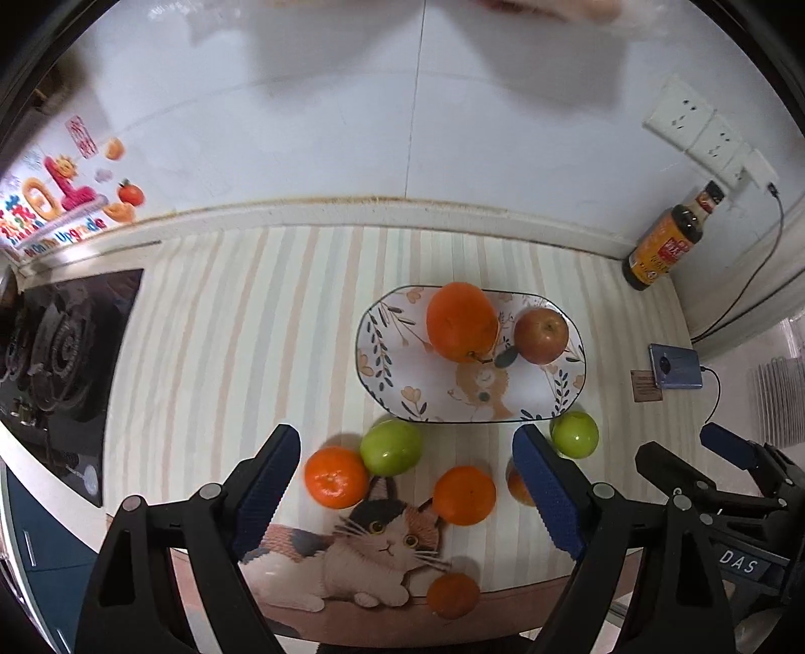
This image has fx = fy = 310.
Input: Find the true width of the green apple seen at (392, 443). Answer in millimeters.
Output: 59 mm
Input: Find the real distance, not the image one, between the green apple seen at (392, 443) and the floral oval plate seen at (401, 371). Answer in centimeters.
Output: 9 cm
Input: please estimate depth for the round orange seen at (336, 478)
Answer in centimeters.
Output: 26 cm
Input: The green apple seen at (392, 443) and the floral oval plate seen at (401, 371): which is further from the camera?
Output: the floral oval plate
